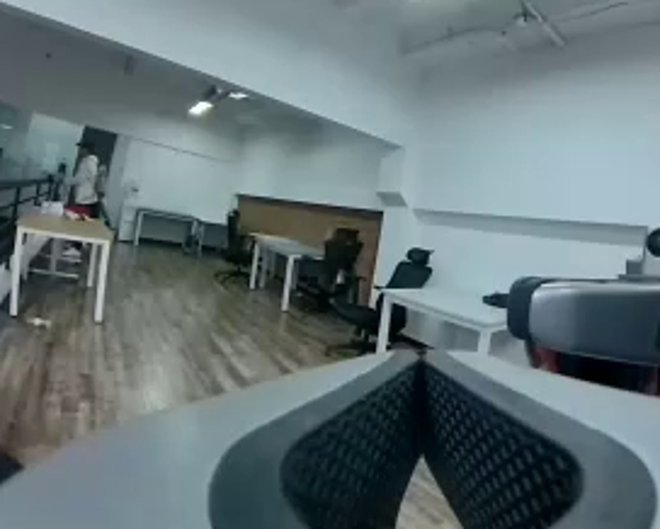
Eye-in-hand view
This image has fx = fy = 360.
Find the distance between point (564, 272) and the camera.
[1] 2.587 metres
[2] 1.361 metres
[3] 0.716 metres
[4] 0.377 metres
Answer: [1] 2.587 metres
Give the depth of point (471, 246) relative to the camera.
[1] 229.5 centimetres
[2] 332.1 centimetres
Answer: [2] 332.1 centimetres
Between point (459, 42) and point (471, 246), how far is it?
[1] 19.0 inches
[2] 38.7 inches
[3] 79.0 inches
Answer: [3] 79.0 inches
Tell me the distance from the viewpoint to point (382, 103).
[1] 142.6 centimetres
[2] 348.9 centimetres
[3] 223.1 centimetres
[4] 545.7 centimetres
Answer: [2] 348.9 centimetres
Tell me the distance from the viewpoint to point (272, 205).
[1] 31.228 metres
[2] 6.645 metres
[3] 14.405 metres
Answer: [2] 6.645 metres
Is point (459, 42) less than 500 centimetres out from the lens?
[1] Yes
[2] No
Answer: [1] Yes
